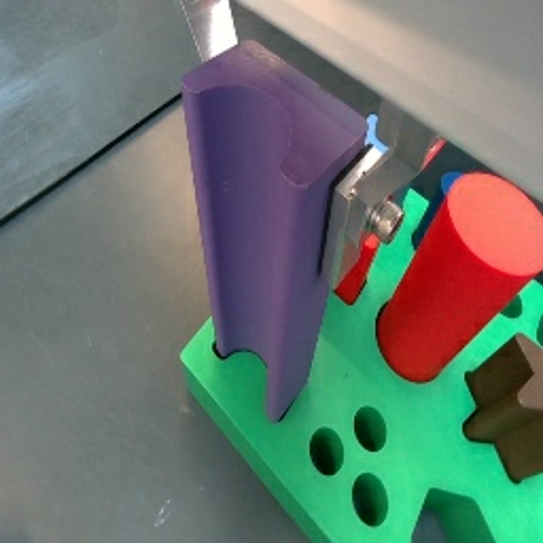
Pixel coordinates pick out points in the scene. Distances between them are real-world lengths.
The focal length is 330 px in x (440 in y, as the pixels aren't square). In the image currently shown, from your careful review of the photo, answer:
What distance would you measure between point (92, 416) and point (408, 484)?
23.1 centimetres

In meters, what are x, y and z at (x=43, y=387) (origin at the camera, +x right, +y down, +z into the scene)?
(-0.179, 0.070, 0.264)

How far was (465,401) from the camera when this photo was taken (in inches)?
9.00

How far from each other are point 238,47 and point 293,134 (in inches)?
1.69

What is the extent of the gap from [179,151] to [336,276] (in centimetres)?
30.5

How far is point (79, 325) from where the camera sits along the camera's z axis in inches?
11.34

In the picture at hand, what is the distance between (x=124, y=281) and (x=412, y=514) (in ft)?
0.881

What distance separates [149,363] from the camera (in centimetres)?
27.8

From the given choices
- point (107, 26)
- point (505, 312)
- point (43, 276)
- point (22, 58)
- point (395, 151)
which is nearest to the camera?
point (395, 151)

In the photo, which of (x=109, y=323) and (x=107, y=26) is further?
(x=107, y=26)

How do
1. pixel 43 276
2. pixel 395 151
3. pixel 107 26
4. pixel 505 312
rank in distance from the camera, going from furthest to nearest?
pixel 107 26 > pixel 43 276 > pixel 505 312 > pixel 395 151

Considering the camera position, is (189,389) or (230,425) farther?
(189,389)

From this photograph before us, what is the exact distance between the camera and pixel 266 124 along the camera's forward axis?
124 millimetres

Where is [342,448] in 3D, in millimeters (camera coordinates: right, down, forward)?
(50, 86, 213)

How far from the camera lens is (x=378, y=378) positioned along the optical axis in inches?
9.15

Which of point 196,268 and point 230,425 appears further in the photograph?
point 196,268

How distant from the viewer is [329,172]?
0.337 feet

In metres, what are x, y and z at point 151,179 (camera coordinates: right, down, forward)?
(-0.126, -0.077, 0.367)

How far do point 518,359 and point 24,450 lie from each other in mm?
337

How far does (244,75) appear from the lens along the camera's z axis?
0.400 feet

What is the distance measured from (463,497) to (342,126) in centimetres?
19.8

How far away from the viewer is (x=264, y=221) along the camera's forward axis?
0.501 ft

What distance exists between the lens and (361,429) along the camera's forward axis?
0.800ft
